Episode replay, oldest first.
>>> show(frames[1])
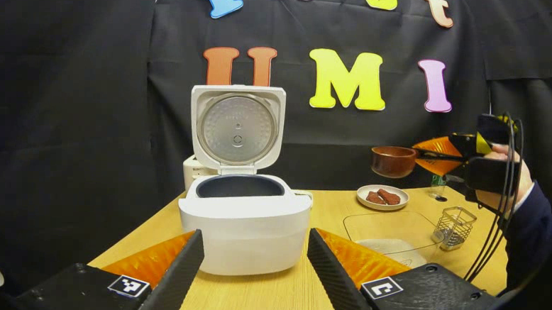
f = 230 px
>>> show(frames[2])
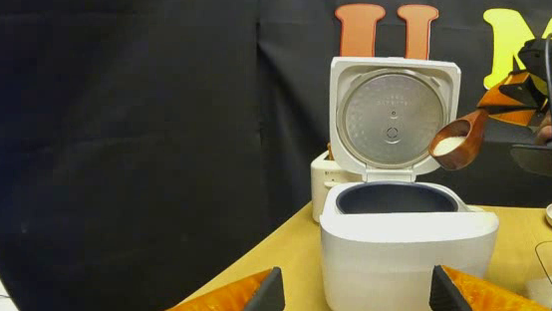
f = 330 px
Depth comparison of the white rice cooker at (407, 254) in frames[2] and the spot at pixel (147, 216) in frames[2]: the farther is the spot at pixel (147, 216) in frames[2].
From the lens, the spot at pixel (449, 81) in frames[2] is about 18.7 inches away.
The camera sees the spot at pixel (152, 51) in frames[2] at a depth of 30.7 inches.
